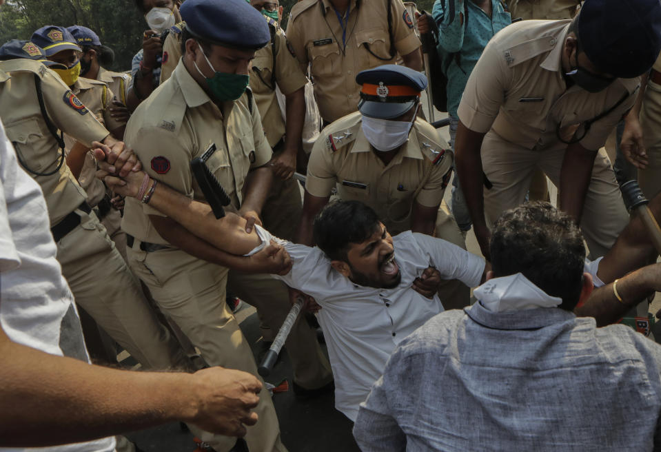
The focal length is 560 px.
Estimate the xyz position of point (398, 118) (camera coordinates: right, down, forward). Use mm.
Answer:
(330, -518, 2689)

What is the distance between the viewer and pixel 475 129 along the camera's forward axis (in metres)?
2.76

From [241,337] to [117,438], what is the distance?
82cm

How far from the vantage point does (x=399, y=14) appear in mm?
3652

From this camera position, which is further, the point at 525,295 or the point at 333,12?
the point at 333,12

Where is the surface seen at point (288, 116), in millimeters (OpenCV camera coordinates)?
(-278, -728, 3686)

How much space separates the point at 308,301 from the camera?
103 inches

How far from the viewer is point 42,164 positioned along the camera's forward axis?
2654 mm

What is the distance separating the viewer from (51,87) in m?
2.63

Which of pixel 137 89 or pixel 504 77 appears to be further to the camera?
pixel 137 89

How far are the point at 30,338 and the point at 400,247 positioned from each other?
177 centimetres

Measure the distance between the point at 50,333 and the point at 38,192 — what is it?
277 millimetres

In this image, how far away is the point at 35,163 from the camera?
2635mm

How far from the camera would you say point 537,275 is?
4.38 feet

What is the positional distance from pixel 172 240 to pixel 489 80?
1.65 meters

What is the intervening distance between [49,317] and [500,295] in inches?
37.0

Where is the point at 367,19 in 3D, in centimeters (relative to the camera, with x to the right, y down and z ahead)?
(24, -134, 362)

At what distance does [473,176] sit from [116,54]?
2149cm

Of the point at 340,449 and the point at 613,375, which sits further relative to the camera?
the point at 340,449

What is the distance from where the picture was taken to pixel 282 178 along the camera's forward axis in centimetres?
352

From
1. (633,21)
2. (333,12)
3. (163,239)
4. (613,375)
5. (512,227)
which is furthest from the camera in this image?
(333,12)

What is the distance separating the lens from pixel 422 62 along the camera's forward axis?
3.87 meters

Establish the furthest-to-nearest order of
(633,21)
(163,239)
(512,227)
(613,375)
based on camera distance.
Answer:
1. (163,239)
2. (633,21)
3. (512,227)
4. (613,375)
